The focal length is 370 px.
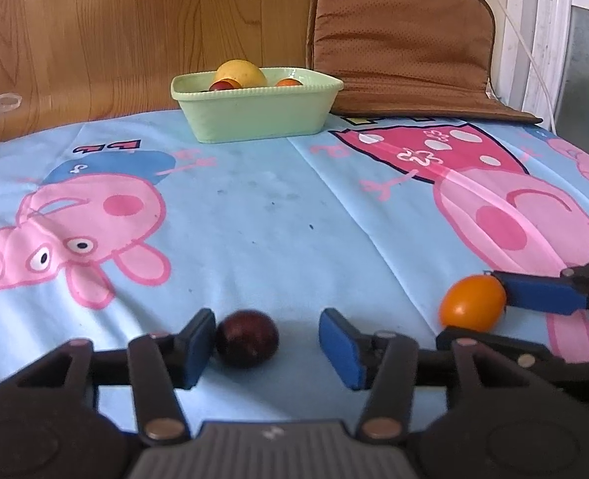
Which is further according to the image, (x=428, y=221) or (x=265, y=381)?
(x=428, y=221)

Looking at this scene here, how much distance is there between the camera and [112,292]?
0.17 m

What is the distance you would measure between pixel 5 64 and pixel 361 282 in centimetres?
59.0

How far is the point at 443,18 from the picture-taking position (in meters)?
0.52

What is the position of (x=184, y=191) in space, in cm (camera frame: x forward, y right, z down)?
(26.3, -8.2, -3.5)

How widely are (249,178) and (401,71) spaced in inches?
16.56

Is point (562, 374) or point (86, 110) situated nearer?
point (562, 374)

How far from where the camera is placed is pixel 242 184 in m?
0.27

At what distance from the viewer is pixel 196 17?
44.6 centimetres

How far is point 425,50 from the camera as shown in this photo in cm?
54.4

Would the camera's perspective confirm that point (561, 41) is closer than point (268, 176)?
No

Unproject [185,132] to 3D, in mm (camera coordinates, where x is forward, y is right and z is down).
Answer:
(375, -118, -116)

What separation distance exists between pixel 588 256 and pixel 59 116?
2.130ft

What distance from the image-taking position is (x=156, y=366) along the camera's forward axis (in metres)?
0.08

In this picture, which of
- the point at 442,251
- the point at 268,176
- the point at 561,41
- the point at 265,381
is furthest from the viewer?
the point at 561,41

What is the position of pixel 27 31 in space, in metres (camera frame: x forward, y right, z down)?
(0.369, -0.389, -0.307)

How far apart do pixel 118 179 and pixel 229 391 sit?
21.6 centimetres

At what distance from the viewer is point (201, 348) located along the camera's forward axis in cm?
12.4

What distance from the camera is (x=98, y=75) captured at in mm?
453

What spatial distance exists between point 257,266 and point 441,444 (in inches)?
6.06

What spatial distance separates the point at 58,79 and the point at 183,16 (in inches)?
8.40

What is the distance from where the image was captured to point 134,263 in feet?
0.64

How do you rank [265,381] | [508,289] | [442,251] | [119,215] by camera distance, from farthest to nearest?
[119,215] → [442,251] → [508,289] → [265,381]
